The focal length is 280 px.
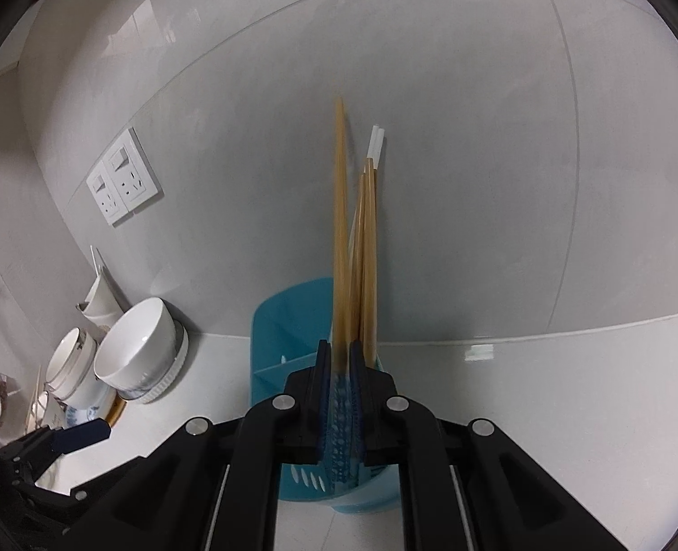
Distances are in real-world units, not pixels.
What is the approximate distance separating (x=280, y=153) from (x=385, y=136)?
0.079 metres

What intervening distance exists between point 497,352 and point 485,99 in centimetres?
22.8

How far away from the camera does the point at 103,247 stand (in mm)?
356

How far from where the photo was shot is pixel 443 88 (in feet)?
0.430

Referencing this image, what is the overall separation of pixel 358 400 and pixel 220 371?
0.324 m

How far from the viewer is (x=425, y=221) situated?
7.68 inches

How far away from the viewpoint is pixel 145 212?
0.882 feet

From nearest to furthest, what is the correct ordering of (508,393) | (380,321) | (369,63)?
(369,63)
(508,393)
(380,321)

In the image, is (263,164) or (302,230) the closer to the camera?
(263,164)

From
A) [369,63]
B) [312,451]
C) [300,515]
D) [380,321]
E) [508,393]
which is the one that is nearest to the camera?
[312,451]

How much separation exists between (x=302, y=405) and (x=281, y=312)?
0.144 metres

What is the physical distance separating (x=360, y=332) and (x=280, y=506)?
19.9 centimetres

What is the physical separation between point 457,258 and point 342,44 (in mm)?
178

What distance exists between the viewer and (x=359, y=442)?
0.067 metres

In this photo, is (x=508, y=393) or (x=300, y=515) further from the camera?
(x=508, y=393)

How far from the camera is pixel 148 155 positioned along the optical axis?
214 mm

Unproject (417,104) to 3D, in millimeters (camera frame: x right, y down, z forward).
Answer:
(48, -106, 143)

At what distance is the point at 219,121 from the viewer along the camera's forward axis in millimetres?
181

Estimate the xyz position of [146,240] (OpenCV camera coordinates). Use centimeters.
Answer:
(-25.7, -4.8, 30.3)

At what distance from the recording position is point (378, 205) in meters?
0.198

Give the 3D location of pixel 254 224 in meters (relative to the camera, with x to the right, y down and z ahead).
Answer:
(-0.077, -0.046, 0.240)

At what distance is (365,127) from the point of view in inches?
6.41

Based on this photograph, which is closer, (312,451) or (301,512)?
(312,451)
